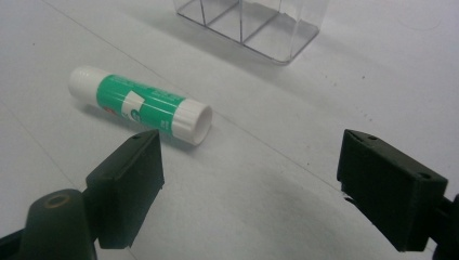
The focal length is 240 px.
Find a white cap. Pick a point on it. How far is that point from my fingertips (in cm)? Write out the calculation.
Where the fingertips would meet: pixel (247, 143), depth ≈ 11.2 cm
White cap: pixel (87, 77), depth ≈ 15.1 cm
Ahead = object depth - fingertip depth = 15.1 - 11.2 = 3.9 cm
Right of the fingertips ≈ -10.0 cm
Down from the fingertips ≈ -4.0 cm
Straight-line distance = √(ahead² + right² + down²) = √(3.9² + (-10.0)² + (-4.0)²) = 11.5 cm
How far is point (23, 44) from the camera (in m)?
0.22
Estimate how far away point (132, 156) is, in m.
0.07
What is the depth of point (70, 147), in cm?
15.7
